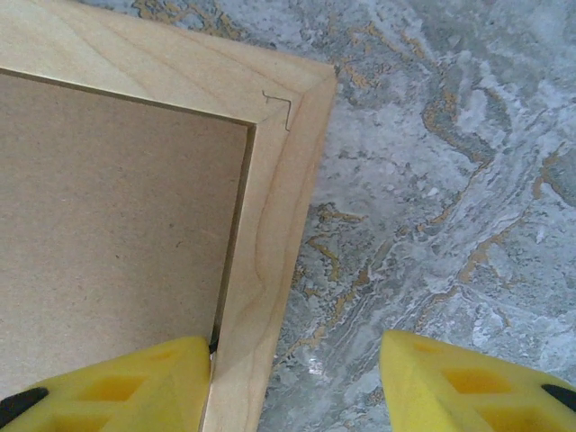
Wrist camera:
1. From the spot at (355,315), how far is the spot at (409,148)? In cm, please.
5.2 cm
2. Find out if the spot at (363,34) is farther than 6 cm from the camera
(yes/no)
Yes
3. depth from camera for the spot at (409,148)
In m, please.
0.095 m
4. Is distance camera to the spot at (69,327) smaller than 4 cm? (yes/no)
No
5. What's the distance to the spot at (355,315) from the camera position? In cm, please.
10.8 cm
